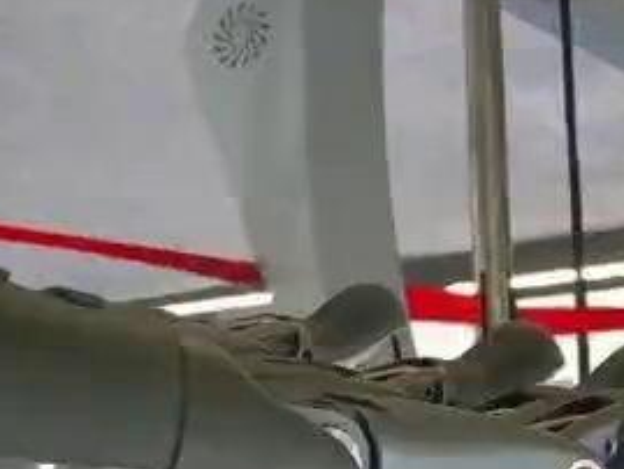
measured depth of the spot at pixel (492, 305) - 1.52 metres.
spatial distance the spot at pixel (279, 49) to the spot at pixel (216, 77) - 0.10 metres.
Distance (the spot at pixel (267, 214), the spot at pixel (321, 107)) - 0.15 metres.
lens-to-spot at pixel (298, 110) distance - 1.26 metres.
